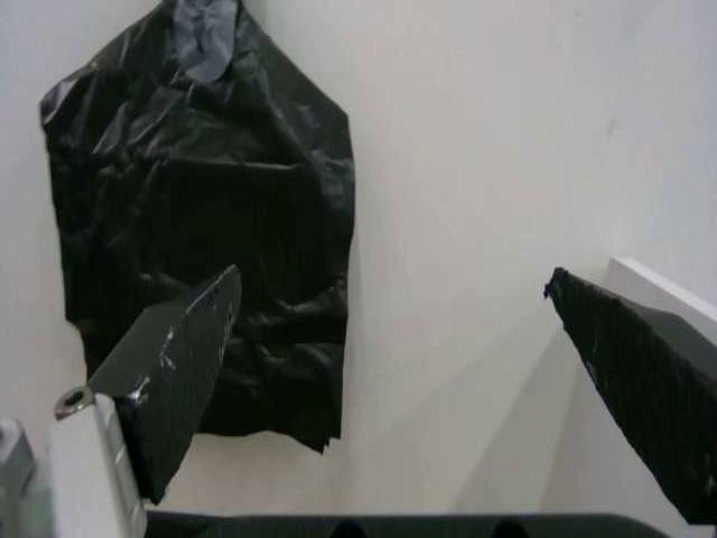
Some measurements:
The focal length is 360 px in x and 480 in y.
Give me the range from the camera to the surface at x=551, y=144. Give it in millimeters. A rough figure will do.
418
How far is the surface at x=132, y=186 from where the picture was taken in millimeters? A rough figure will do.
349
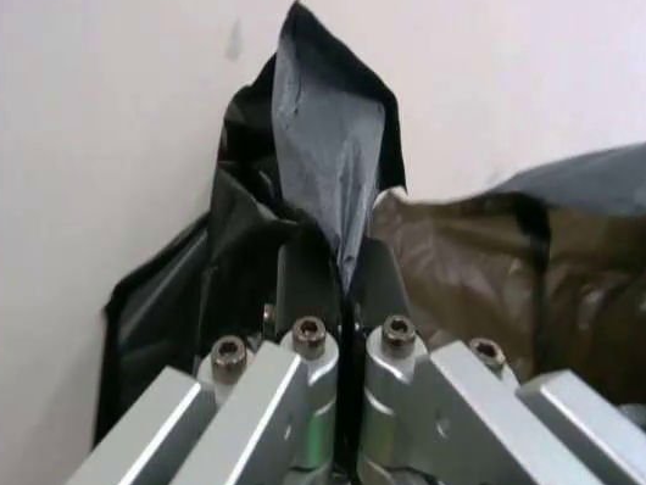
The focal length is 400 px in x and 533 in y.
Give me the range from the camera to the surface at x=432, y=99. Give it in millimeters. A rough figure will do.
631
How far is the surface at x=6, y=104 from where the picture was taken in millimeters? A rough figure will do.
305
